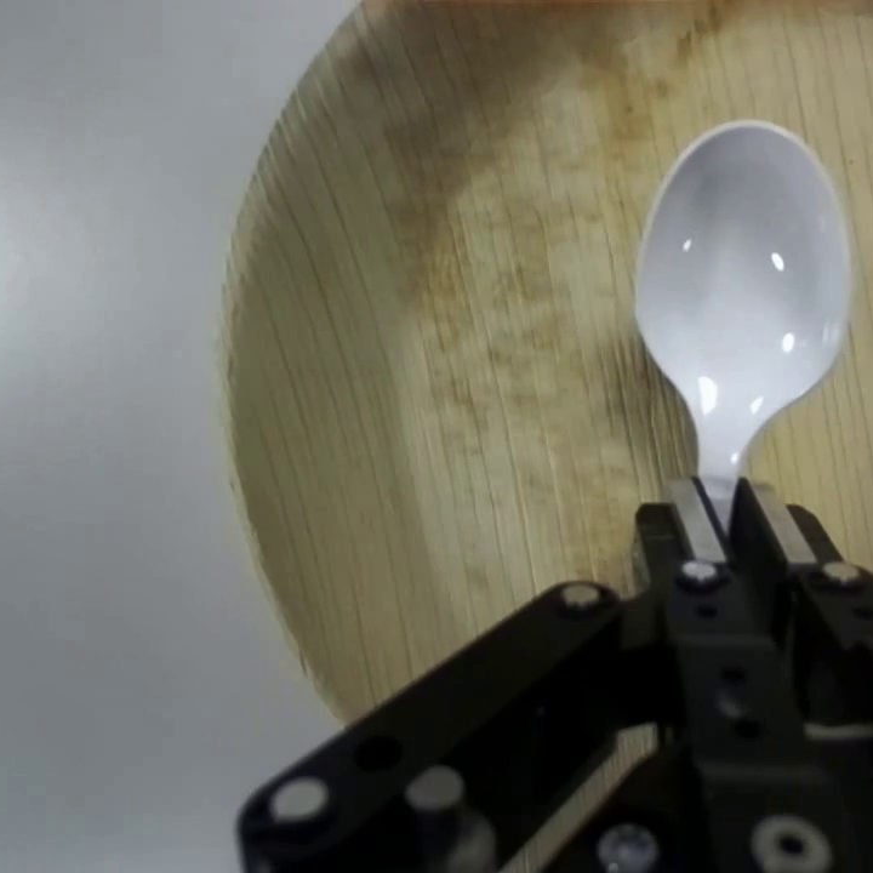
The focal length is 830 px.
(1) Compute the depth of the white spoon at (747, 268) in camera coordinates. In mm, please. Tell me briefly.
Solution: The distance from the camera to the white spoon at (747, 268) is 167 mm.
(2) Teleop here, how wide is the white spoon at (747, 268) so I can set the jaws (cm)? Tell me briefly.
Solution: The white spoon at (747, 268) is approximately 4.2 cm in width.
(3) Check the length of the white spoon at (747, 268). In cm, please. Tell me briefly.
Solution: The length of the white spoon at (747, 268) is about 6.6 cm.
